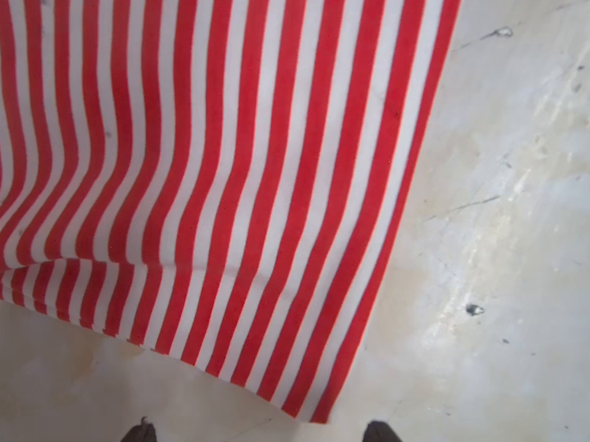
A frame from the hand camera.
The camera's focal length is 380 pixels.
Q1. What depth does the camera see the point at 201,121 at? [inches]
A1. I'd estimate 4.6 inches.

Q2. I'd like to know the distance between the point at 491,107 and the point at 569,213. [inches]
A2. Looks like 1.4 inches.

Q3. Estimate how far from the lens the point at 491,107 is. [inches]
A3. Around 4.6 inches.

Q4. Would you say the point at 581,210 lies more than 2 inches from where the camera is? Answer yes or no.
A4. yes

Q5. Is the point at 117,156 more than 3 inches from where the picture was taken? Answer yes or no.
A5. yes

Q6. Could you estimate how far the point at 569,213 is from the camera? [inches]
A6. Close to 4.7 inches.

